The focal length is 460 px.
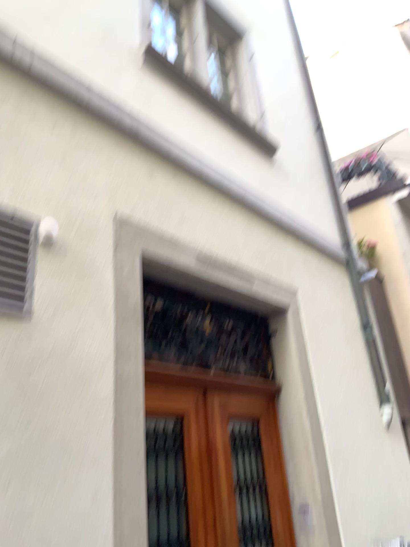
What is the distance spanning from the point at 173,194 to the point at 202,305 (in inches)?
32.7

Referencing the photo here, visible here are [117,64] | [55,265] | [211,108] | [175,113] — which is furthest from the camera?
[211,108]

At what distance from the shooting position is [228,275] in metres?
3.35

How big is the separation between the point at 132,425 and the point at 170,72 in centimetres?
277

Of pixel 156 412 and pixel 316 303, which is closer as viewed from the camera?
pixel 156 412

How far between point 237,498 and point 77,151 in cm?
245

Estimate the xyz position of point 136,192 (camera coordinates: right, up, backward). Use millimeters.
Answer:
(-434, 500, -2869)

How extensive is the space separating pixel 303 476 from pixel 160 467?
3.87 ft

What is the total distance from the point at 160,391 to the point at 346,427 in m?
1.91

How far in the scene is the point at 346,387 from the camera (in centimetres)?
418

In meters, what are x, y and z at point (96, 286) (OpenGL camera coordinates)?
(-0.57, -0.07, -2.37)

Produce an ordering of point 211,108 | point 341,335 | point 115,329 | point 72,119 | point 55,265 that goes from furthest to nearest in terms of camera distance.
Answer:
point 341,335
point 211,108
point 72,119
point 115,329
point 55,265

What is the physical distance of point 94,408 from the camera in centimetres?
211

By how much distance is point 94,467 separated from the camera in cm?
200

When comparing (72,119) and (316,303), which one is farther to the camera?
(316,303)

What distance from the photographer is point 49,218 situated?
2.27 m

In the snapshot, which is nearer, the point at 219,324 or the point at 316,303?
the point at 219,324

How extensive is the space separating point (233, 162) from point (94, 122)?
4.96 feet

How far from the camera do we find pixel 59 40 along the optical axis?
2854 mm

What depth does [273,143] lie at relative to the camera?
4.79m

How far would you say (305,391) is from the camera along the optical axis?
141 inches

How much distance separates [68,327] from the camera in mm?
2150

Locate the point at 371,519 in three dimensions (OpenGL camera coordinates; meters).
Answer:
(1.36, -2.03, -3.77)
